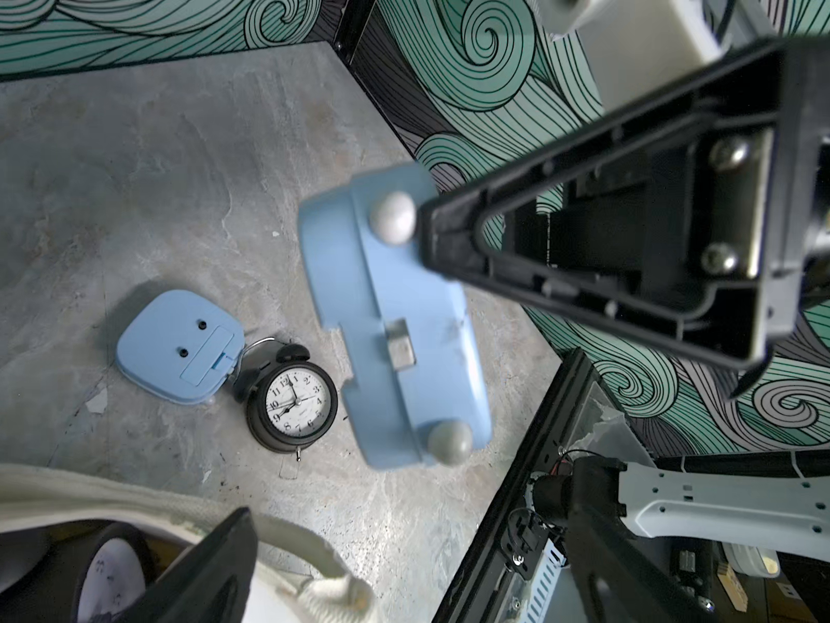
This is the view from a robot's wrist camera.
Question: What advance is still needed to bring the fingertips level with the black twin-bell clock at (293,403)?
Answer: About 232 mm

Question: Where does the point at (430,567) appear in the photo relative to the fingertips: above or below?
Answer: Below

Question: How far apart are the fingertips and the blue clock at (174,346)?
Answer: About 322 mm

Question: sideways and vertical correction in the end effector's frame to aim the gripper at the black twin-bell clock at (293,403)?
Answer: Left 127 mm and down 156 mm

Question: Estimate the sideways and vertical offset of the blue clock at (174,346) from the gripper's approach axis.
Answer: Left 223 mm and down 81 mm

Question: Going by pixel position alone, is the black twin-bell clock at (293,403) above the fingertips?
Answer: Yes

